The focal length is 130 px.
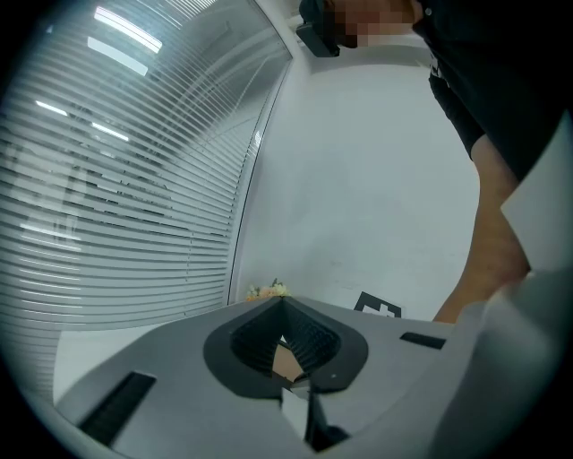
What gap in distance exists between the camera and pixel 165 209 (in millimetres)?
266

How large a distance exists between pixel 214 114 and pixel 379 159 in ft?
2.342

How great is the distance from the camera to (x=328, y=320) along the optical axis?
65mm

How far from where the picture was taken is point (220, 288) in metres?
0.434

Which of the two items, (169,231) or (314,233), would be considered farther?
(314,233)

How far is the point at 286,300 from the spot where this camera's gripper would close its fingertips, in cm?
1.5

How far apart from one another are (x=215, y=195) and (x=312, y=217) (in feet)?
1.449

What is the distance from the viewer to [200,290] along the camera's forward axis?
1.193 ft

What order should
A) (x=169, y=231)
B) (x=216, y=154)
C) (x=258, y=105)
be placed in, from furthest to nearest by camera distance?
(x=258, y=105), (x=216, y=154), (x=169, y=231)

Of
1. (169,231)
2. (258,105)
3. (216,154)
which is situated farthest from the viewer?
(258,105)

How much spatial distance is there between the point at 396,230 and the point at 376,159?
0.355 metres

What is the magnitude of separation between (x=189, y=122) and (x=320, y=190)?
59.1cm

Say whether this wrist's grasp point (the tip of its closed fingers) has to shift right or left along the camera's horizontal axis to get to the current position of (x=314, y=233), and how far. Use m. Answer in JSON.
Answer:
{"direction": "right", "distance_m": 0.130}

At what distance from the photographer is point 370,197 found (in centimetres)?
54.1

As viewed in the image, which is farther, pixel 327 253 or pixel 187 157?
pixel 327 253

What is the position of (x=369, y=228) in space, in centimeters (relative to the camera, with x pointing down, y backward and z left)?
(-0.7, -53.2, -36.2)

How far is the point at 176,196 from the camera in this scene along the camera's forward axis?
28.9 centimetres

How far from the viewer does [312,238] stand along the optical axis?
0.640 meters

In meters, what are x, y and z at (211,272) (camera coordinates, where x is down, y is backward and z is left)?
(0.143, -0.401, 0.244)

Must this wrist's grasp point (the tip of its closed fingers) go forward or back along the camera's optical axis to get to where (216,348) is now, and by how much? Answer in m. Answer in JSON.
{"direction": "back", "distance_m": 0.068}

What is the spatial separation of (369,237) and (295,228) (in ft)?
1.138

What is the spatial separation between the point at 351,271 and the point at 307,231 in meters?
0.273

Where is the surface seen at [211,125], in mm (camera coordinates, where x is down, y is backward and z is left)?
(-327, -331, 233)

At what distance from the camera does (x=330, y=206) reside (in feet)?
2.030

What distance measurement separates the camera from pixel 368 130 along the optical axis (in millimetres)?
568

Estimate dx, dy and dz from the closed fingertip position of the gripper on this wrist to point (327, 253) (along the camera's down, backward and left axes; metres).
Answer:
(0.055, -0.493, -0.182)

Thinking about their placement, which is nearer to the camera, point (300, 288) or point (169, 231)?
point (169, 231)
